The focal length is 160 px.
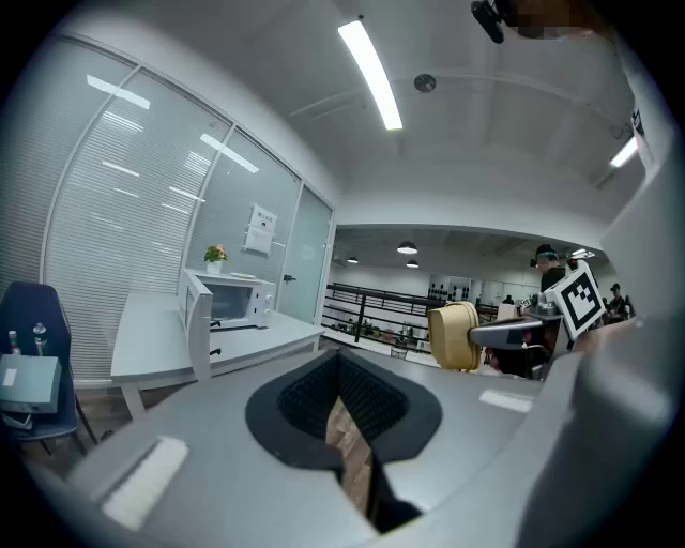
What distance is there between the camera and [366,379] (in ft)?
0.230

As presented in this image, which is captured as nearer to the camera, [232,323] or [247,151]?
[232,323]

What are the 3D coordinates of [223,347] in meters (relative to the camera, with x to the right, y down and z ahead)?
(-0.443, 0.291, 0.504)

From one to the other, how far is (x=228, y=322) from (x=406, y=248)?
3989 millimetres

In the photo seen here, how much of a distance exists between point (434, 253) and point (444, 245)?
484mm

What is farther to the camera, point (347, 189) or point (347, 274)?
point (347, 274)

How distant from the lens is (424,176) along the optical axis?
233.4cm

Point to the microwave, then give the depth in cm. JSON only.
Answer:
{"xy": [241, 303], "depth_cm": 78.5}

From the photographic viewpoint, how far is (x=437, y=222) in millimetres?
2175

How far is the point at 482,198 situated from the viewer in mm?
1865

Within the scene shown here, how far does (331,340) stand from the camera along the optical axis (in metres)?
2.719

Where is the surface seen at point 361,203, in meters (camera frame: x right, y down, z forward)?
(0.401, -1.238, 2.813)

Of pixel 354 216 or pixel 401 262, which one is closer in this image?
pixel 354 216

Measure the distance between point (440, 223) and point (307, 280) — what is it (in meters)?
2.216

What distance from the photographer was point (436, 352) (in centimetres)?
24.7

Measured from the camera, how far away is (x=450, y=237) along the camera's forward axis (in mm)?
4508

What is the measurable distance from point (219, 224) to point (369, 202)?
2.361 meters

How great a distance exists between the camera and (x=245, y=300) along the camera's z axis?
0.796m
